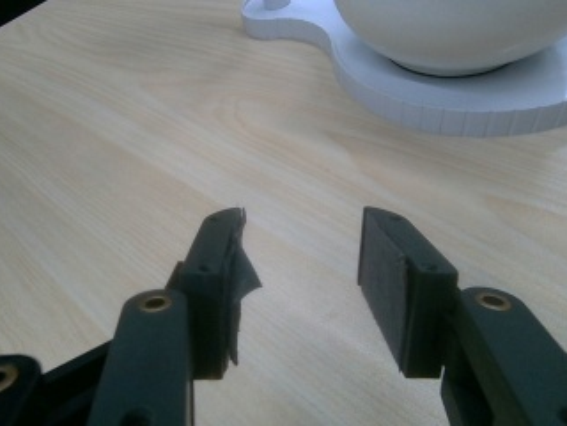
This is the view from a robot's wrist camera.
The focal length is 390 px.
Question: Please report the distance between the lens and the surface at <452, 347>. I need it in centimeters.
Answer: 7.2 cm

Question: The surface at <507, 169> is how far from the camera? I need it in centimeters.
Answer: 17.9 cm

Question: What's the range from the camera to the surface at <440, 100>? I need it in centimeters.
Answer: 19.6 cm

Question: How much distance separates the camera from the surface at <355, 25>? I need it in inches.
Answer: 7.6 in

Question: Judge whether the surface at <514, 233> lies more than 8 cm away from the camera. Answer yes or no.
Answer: yes

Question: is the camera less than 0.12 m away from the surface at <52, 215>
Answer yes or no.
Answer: no

